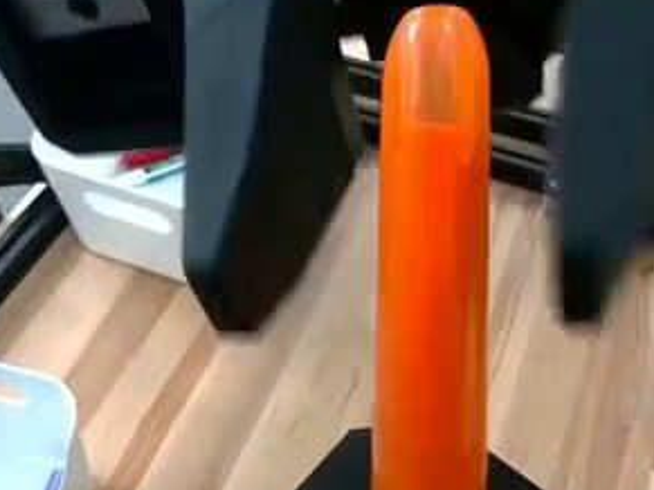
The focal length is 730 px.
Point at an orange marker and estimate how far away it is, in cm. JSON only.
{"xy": [430, 398], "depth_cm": 7.7}
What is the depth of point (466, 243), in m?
0.076
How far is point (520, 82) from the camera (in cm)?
14.9
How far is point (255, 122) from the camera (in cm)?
7.7
